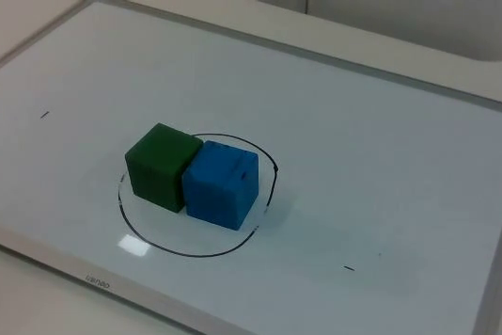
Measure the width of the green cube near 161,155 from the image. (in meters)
0.051
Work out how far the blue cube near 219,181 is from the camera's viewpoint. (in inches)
18.3
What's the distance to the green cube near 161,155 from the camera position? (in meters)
0.485
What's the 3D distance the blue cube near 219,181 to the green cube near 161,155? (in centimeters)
5.9
